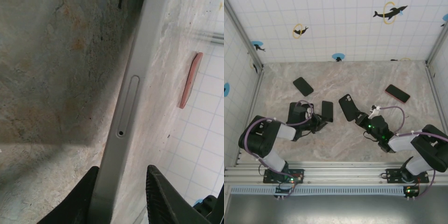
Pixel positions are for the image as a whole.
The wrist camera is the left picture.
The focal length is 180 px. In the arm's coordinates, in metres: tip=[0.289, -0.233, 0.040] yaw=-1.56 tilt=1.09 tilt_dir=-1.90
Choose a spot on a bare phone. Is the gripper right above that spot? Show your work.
Bare phone: at (126, 103)
Spot straight below the gripper: (74, 150)
Offset right in the picture: about 0.008 m
Offset up in the picture: about 0.043 m
Picture right, in the arm's axes = (cos(yaw), sin(yaw)) = (cos(-1.56), sin(-1.56)) = (0.011, -1.000)
Picture up, in the arm's axes = (-sin(yaw), cos(yaw)) = (1.000, 0.011)
Move = offset right * picture right + offset up * picture up = 0.008 * (0.011, -1.000) + 0.043 * (1.000, 0.011) = (0.043, -0.008) m
Goal = tip + move = (0.289, -0.233) + (0.043, -0.008) = (0.332, -0.241) m
Distance to move = sqrt(0.043^2 + (-0.008)^2) = 0.044 m
Lined up (within 0.02 m)? 0.044 >= 0.02, so no
